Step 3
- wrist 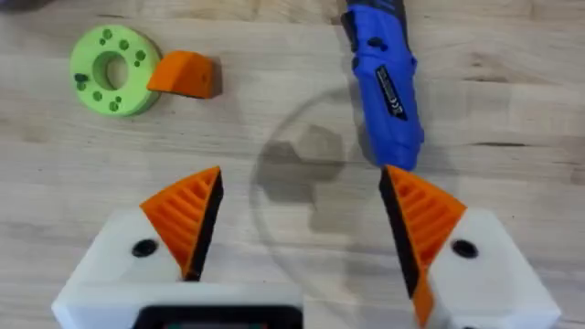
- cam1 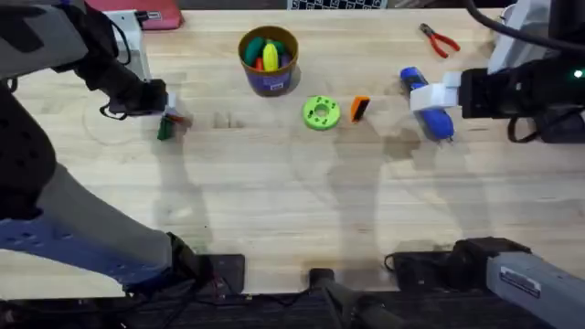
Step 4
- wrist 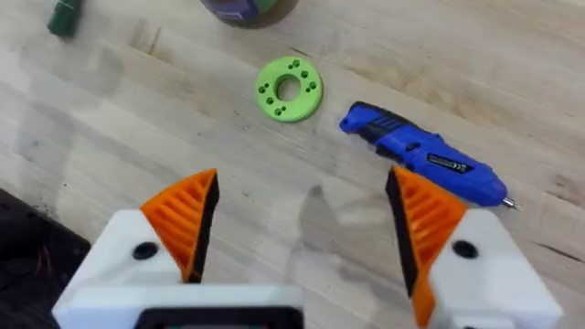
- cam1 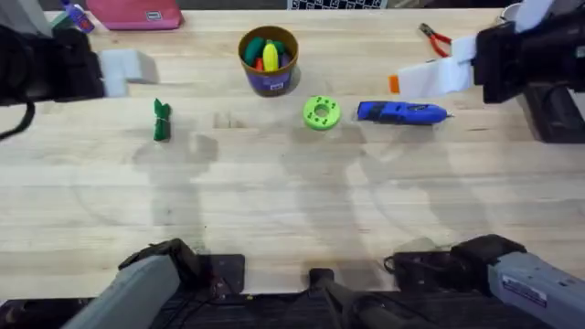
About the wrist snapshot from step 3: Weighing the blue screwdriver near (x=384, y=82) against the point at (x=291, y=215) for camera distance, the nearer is the blue screwdriver near (x=384, y=82).
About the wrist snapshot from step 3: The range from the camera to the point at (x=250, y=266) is 35.7 cm.
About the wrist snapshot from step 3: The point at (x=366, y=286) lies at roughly 34.9 cm from the camera.
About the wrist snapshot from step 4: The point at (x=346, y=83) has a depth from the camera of 44.9 cm.
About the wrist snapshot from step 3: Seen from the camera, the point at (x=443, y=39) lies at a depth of 31.5 cm.
